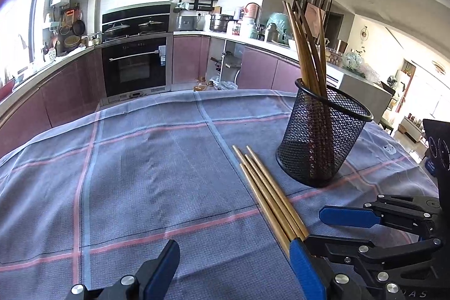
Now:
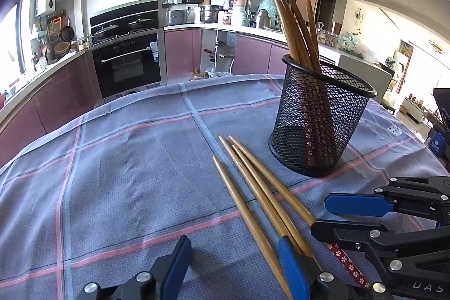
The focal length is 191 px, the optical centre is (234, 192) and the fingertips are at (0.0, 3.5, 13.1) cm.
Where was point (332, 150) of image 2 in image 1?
[331, 165]
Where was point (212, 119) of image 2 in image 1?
[225, 129]
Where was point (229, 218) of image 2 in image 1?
[242, 216]
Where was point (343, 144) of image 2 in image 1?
[341, 160]
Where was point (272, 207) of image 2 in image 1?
[279, 210]
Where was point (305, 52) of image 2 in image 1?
[314, 77]
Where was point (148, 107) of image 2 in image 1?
[165, 112]
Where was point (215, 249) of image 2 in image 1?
[230, 241]
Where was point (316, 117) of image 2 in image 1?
[319, 135]
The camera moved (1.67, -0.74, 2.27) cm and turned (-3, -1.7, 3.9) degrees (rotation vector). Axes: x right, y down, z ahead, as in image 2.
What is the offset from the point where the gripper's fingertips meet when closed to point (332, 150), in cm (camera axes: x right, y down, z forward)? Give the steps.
Match in image 1: (331, 165)
Lens distortion: too large to triangulate
Estimated depth ~ 15.5 cm
Right of the camera ~ 9.0 cm
Down from the camera ~ -3.8 cm
From the fingertips = (right, down, depth) - fingertips = (9.0, -3.8, 15.5) - (0.0, 3.5, 13.1) = (9.0, -7.3, 2.4) cm
Between the fingers? no
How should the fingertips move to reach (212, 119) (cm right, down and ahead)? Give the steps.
Match in image 1: (225, 129)
Lens distortion: too large to triangulate
Estimated depth ~ 22.1 cm
Right of the camera ~ -2.7 cm
Down from the camera ~ -9.0 cm
From the fingertips = (right, down, depth) - fingertips = (-2.7, -9.0, 22.1) - (0.0, 3.5, 13.1) = (-2.7, -12.5, 9.0) cm
Between the fingers? no
